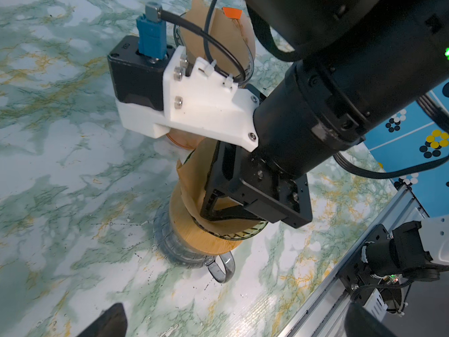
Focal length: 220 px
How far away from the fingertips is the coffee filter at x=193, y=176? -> 120 mm
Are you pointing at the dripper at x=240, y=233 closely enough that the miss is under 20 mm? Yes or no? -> no
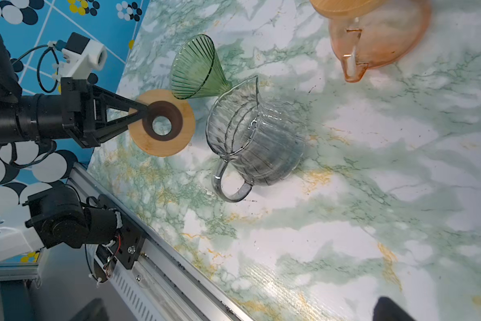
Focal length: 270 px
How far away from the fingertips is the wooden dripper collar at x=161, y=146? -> 345 mm
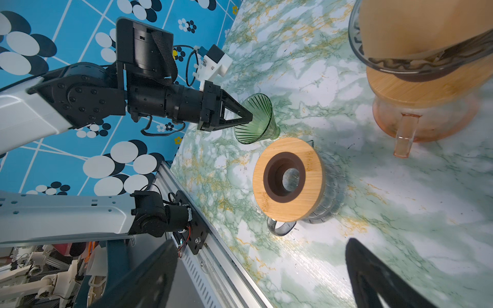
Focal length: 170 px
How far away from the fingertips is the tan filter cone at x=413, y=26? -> 221 mm
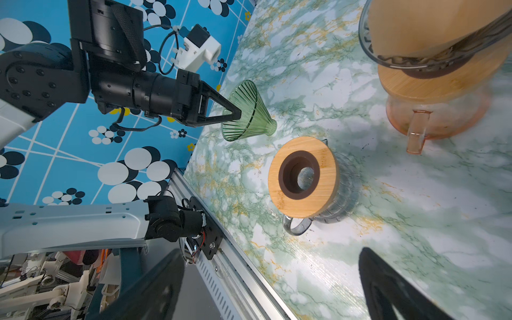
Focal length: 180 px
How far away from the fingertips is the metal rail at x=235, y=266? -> 358 mm
